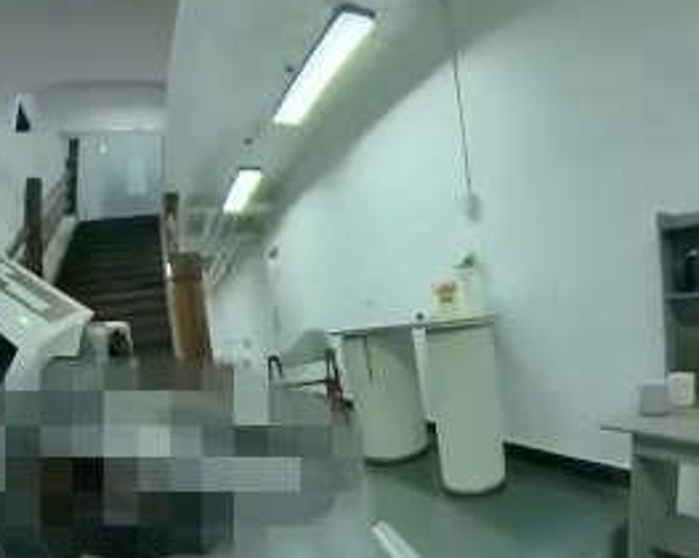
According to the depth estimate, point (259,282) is 19.1 feet from the camera.
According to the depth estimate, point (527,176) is 5.4 feet from the camera.
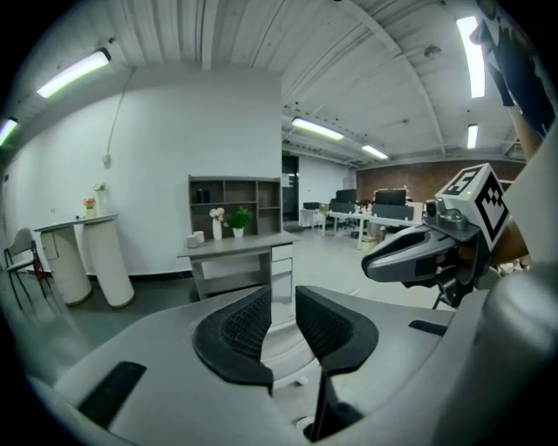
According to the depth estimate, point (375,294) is 4.0 feet from the camera.
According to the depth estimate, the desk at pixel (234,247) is 3.1 feet from the camera.
